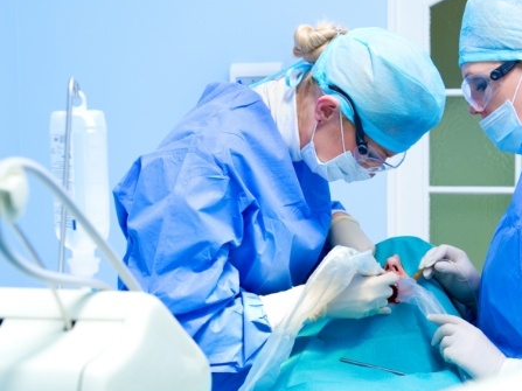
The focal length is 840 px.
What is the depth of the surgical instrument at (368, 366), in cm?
145.5
